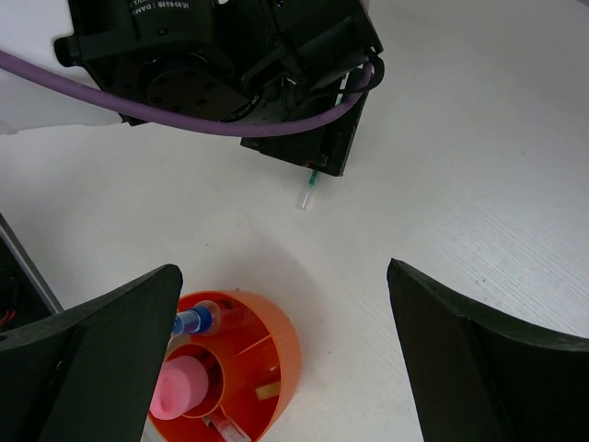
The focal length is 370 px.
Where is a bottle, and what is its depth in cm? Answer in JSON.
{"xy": [209, 318], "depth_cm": 30.8}
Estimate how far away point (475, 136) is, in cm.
38.9
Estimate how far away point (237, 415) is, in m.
0.325
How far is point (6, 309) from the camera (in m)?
0.508
